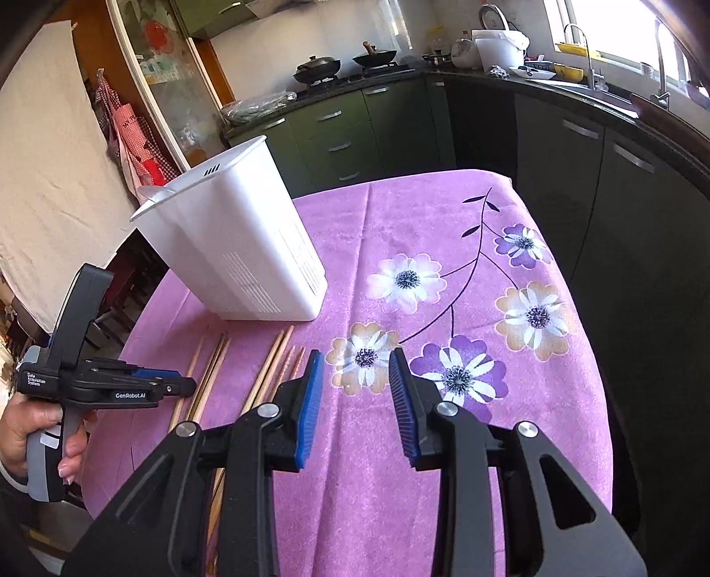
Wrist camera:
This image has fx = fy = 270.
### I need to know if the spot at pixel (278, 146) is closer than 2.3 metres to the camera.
yes

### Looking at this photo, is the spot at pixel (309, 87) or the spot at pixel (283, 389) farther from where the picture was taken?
the spot at pixel (309, 87)

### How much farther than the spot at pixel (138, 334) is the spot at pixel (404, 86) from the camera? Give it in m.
0.940 metres

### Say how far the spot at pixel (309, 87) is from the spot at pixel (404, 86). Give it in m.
0.667 metres

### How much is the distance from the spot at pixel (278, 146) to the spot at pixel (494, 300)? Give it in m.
1.691 metres

